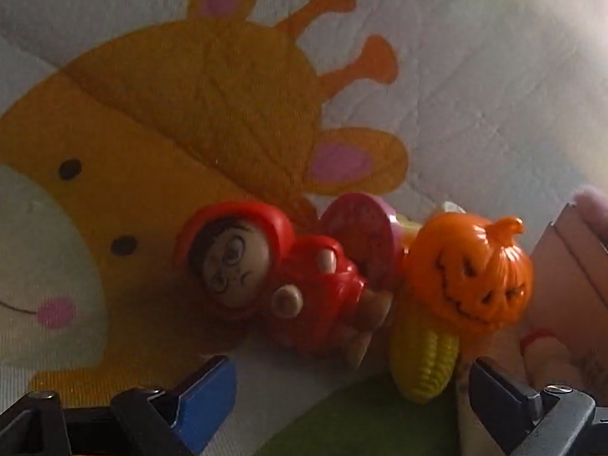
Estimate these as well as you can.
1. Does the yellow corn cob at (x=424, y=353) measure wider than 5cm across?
No
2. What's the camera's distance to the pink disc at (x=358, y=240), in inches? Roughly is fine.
I'd say 8in.
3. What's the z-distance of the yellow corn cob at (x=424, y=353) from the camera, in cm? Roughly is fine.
I'd estimate 19cm.
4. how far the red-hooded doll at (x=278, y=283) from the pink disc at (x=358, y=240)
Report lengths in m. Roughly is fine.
It's about 0.05m.
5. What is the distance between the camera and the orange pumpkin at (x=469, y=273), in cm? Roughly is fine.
About 19cm.
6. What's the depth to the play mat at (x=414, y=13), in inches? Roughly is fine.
The play mat at (x=414, y=13) sits about 11in away.
